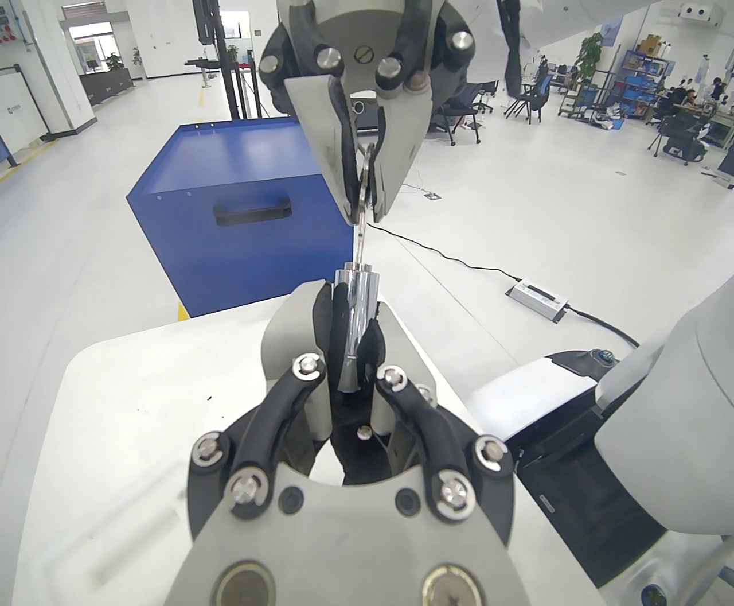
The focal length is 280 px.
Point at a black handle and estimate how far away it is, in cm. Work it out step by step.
Position in the image: (225, 217)
Edges: (214, 217), (290, 207)
Apparent size = sqrt((290 - 214)**2 + (217 - 207)**2) = 77 px
Real size ~ 13.8 cm
Distance from the camera = focal length * real size / apparent size = 280 * 13.8 / 77 = 50.2 cm
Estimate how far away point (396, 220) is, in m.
2.150
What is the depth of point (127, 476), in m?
0.328
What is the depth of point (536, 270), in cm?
171.7
